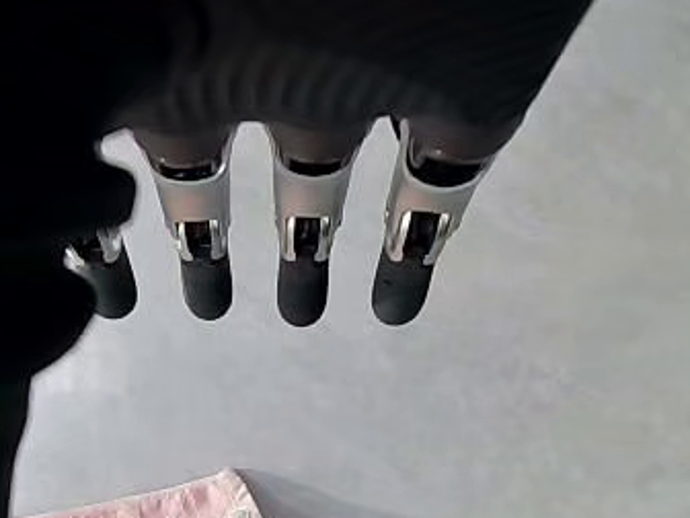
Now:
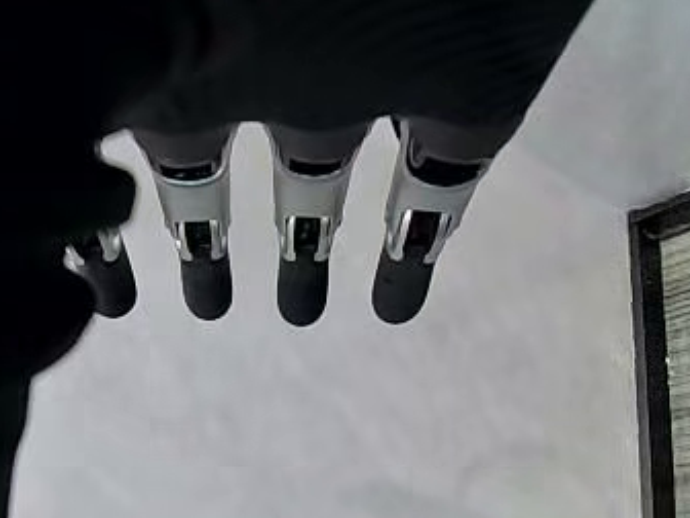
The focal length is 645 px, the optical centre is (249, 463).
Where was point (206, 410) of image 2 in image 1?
[364, 222]
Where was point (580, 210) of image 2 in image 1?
out of view
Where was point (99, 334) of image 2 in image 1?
hidden
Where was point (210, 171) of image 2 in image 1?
on the gripper
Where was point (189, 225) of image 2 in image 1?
on the gripper
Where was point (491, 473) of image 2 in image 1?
[621, 226]
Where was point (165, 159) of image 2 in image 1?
on the gripper
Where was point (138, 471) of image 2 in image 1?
hidden
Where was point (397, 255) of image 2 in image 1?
on the gripper
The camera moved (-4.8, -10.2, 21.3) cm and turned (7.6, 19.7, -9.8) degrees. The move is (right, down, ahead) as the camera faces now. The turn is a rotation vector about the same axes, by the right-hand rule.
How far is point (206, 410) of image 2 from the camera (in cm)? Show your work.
Match in image 1: (364, 222)
Lens distortion: small
Corrected for the turn = (364, 222) rotated by (-7.6, -19.7, 9.8) degrees = (171, 321)
Disparity in y = 321 − 410 = -89 px
Pixels from centre = 321 − 463 = -142 px
Depth = (focal length × move down − pixels from centre × move ahead) / disparity = (645 × (-10.2) − (-142) × 21.3) / (-89) = (-6579 − (-3024.6)) / (-89) = -3554.4 / (-89) = 39.9 cm
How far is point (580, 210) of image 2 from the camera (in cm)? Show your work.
Match in image 1: out of view, so can't triangulate
Depth ≈ 61.9 cm
